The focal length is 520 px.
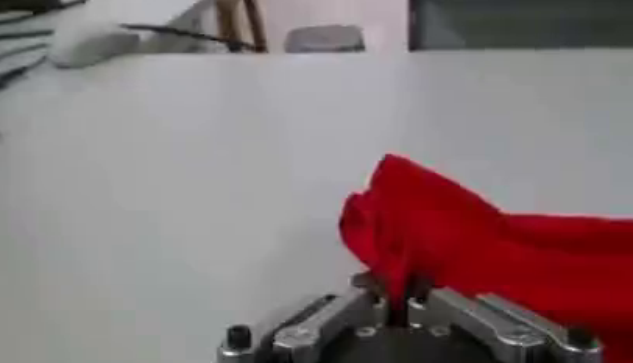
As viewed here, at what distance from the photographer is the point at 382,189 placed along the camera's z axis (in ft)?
0.959

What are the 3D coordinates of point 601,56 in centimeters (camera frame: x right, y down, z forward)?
(29.7, -13.0, 50.5)

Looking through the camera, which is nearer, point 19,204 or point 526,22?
point 19,204

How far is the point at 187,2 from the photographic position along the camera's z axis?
846 millimetres

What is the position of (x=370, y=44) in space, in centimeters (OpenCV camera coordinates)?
(19.7, -49.8, 183.7)

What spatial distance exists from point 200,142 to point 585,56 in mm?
396

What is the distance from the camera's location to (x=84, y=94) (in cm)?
53.2

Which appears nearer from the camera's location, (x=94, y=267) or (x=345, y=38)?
(x=94, y=267)

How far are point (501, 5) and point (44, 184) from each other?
55.64 inches

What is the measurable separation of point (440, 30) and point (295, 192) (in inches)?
52.86

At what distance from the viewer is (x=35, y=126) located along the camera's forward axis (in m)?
0.475

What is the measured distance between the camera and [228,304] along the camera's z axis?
0.877 ft

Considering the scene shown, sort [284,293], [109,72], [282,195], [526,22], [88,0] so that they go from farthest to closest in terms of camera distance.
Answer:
[526,22], [88,0], [109,72], [282,195], [284,293]

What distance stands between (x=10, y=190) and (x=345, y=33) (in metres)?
1.363

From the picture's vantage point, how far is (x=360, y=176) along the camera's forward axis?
1.170 feet

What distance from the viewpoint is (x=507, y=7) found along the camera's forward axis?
1.464 m

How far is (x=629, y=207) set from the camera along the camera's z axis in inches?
11.72
